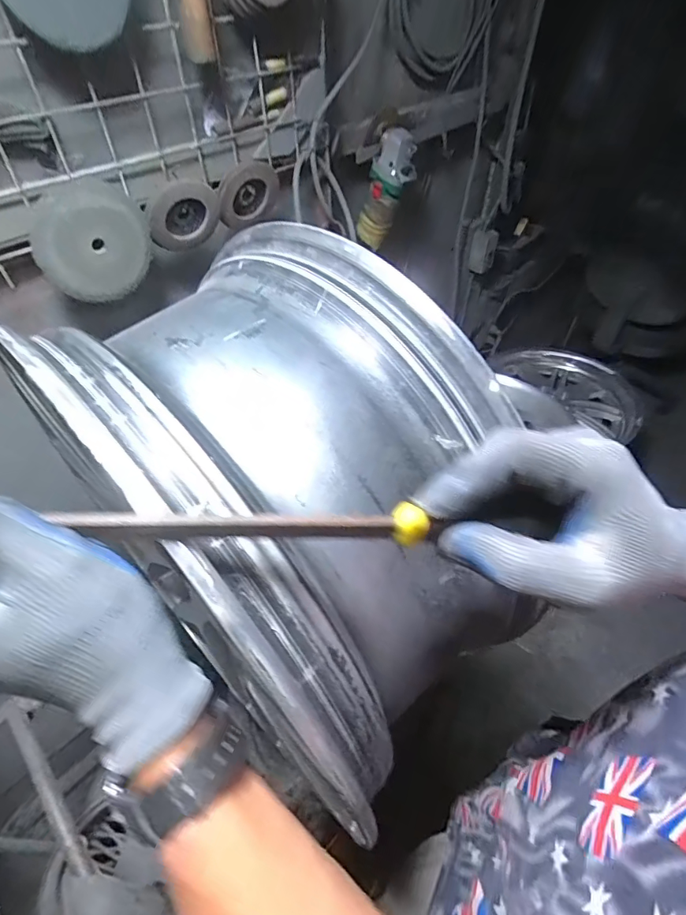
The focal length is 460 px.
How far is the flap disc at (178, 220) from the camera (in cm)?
58.4
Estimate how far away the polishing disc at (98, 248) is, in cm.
52.7
